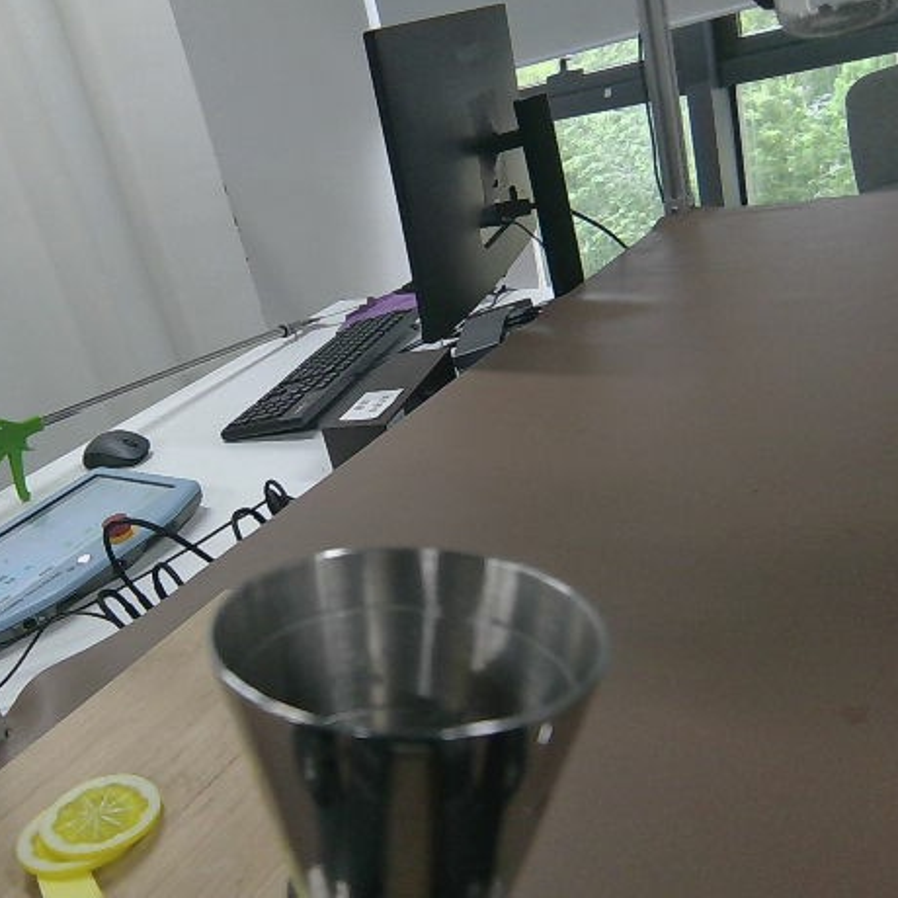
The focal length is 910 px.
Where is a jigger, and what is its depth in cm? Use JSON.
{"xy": [408, 688], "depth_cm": 12.7}
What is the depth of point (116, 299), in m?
2.597
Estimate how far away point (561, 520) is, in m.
0.624
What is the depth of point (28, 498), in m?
1.228
